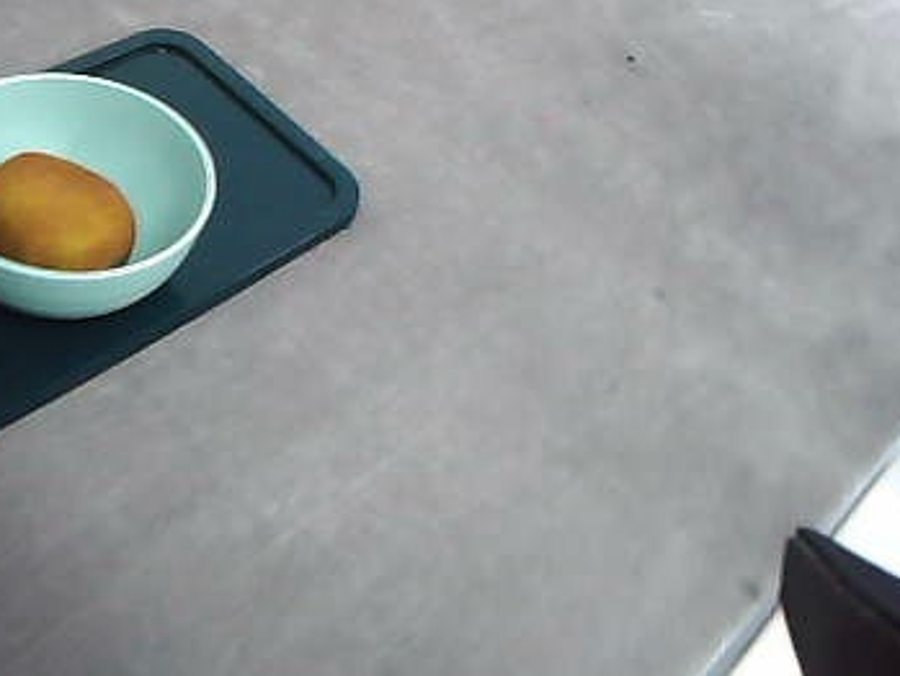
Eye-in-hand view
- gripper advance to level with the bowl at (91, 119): 42 cm
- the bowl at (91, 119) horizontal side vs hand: left
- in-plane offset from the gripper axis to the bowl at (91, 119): 12 cm left, 4 cm down
